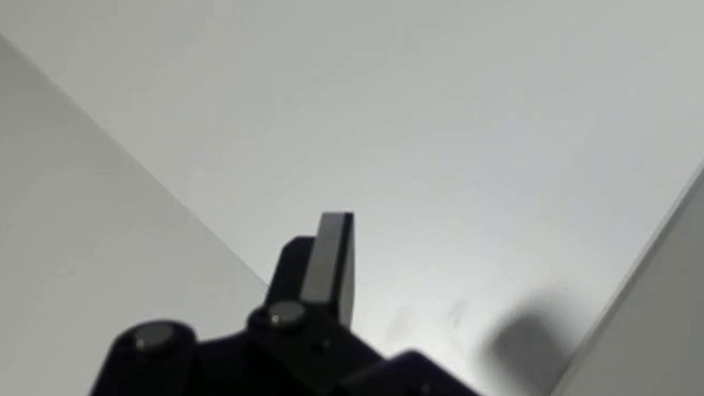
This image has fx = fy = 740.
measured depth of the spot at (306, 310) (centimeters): 11.8
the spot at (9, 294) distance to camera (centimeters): 45.3
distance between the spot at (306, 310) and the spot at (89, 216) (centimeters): 35.1
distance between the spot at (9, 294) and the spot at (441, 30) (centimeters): 34.6
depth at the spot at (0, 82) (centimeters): 52.0
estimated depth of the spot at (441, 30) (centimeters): 21.6
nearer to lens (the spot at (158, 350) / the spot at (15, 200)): spot at (158, 350)
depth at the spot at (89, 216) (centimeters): 43.7
